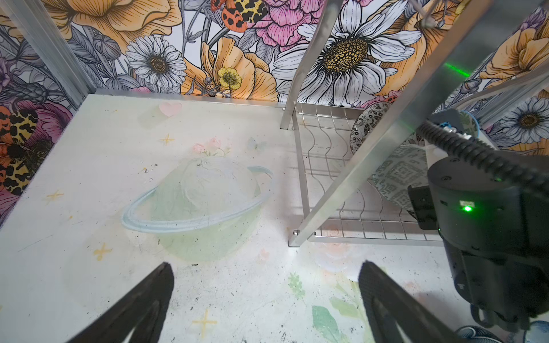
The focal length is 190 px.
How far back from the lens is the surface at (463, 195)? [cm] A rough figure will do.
14
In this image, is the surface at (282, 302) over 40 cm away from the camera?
No
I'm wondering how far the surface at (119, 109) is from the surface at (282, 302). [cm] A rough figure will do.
51
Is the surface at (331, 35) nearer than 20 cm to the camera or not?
No
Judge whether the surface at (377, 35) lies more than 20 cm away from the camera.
Yes
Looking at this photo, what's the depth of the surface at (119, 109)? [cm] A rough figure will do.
45
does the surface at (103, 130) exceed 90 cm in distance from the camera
No
